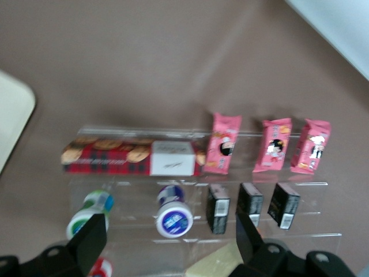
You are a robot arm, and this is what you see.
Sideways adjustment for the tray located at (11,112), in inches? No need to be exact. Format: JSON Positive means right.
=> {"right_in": -13}
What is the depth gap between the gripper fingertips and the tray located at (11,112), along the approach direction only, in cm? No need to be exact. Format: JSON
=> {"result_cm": 29}
